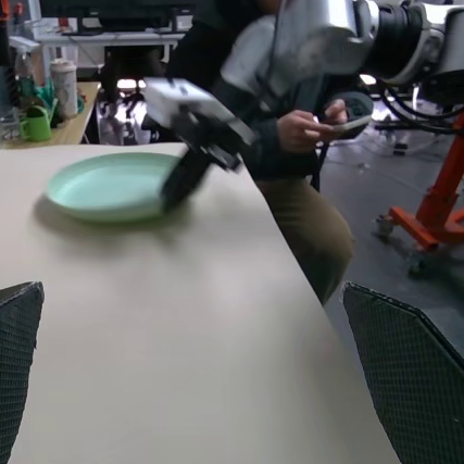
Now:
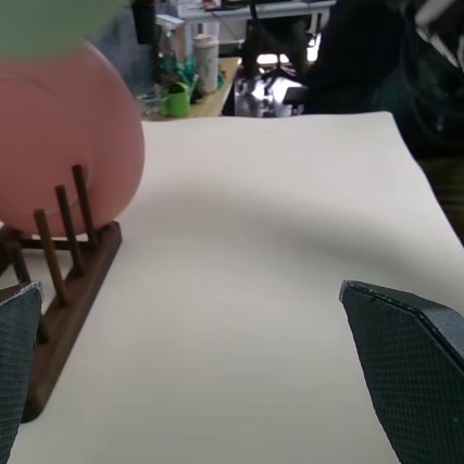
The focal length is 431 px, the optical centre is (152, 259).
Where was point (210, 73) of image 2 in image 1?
[69, 97]
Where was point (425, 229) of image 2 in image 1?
[268, 250]
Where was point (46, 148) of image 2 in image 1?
out of view
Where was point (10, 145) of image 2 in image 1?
out of view
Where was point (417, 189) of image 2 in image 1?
[260, 212]
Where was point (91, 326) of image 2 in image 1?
out of view
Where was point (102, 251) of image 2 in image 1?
out of view
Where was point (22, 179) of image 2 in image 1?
out of view
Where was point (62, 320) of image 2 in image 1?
out of view
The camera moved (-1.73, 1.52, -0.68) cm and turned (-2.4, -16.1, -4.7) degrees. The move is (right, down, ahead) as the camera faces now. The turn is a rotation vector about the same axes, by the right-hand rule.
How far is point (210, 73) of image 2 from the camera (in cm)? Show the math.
Same point in image 1: (69, 97)
Lens distortion: small
With the camera's turn undone = (69, 97) rotated by (2.4, 16.1, 4.7) degrees = (205, 76)
Disparity in x = 205 - 210 = -5 px, too small to triangulate
Estimated depth ≈ 129.6 cm
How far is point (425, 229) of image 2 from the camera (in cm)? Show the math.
Same point in image 1: (268, 250)
Lens distortion: small
With the camera's turn undone = (268, 250) rotated by (2.4, 16.1, 4.7) degrees = (414, 246)
Disparity in y = 246 - 229 = 17 px
Pixels from centre = 246 - 259 = -13 px
Depth = (focal length * move down - pixels from centre * move ahead) / disparity = (431 * 1.52 - (-13) * (-0.68)) / 17 = (655.12 - 8.84) / 17 = 646.28 / 17 = 38.0 cm
